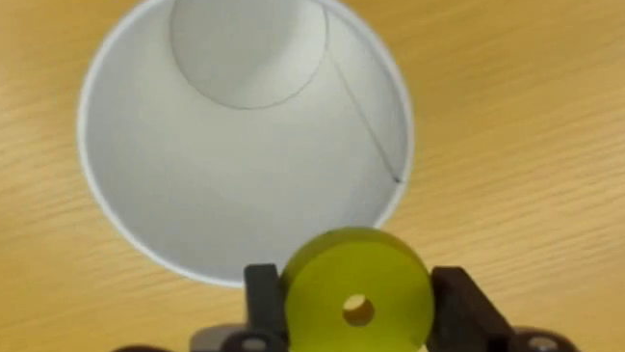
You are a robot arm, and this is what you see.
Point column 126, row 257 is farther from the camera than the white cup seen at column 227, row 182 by 8.6 cm.
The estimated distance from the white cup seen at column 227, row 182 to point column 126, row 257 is 11.1 cm.
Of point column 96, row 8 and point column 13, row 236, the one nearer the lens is point column 96, row 8.
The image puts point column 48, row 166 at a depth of 30.3 cm.
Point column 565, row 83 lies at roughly 30.0 cm from the camera.
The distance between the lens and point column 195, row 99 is 27.6 cm.
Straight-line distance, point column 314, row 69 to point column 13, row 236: 16.1 cm.
